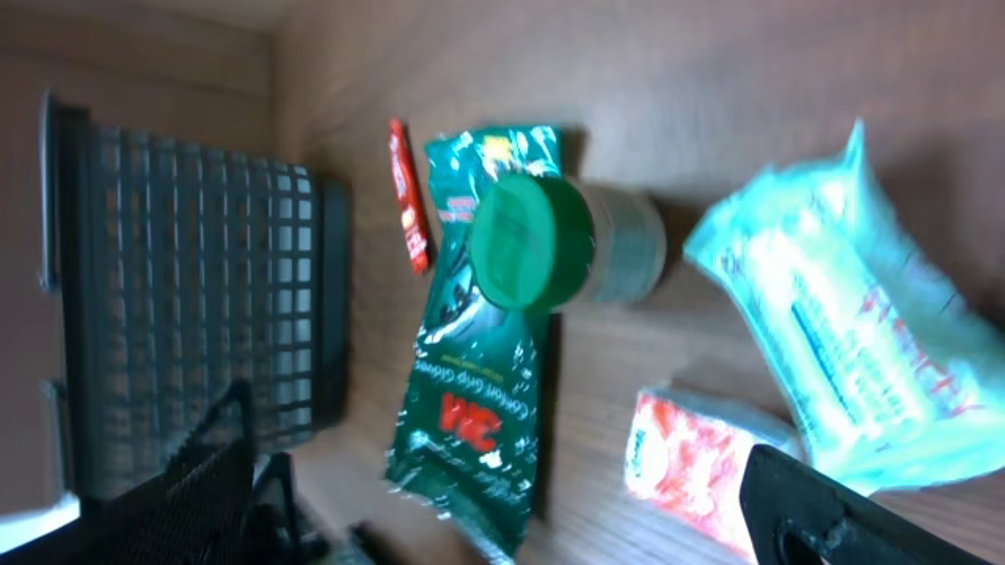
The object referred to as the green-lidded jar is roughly 3.9 inches long.
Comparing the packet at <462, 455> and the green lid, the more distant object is the packet.
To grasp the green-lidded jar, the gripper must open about 2.2 inches.
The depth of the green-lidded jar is 8.5 inches.
